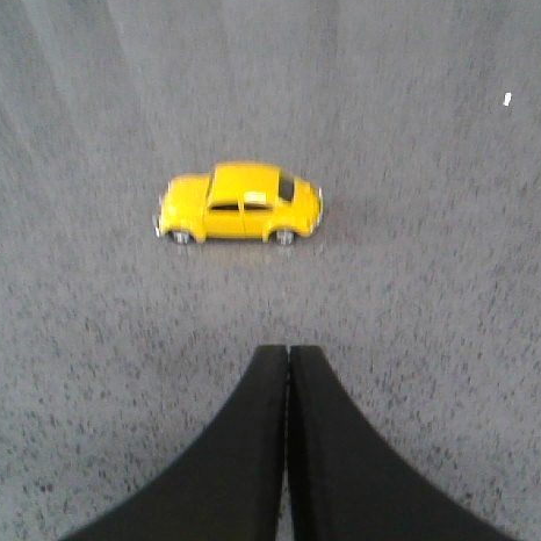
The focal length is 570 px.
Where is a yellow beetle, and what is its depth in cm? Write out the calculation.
Location: (249, 199)
Endpoints: (160, 201), (322, 203)
Size in pixels = √((322 - 160)² + (203 - 201)²) = 162 px
Actual size ≈ 10.7 cm
Distance = focal length × actual size / size in pixels = 570 × 10.7 / 162 = 37.6 cm
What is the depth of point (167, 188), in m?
0.418
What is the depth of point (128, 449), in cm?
29.1
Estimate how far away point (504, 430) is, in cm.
28.4
